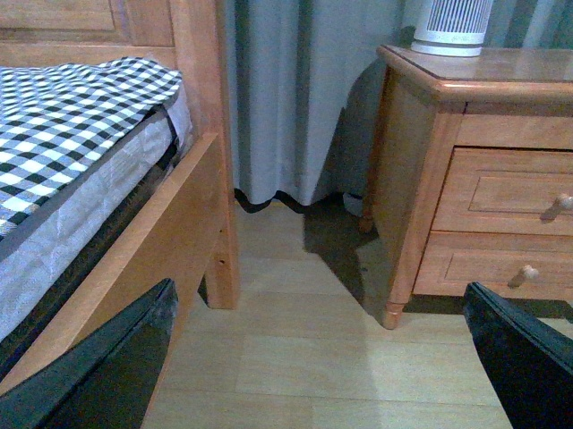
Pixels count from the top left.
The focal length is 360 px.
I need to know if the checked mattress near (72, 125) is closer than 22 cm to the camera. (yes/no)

No.

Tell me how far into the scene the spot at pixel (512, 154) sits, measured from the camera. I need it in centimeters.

About 50.2 cm.

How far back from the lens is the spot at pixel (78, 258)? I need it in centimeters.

About 26.4 cm.

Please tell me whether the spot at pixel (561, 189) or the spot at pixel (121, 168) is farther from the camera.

The spot at pixel (561, 189).

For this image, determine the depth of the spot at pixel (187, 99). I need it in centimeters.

About 51.1 cm.

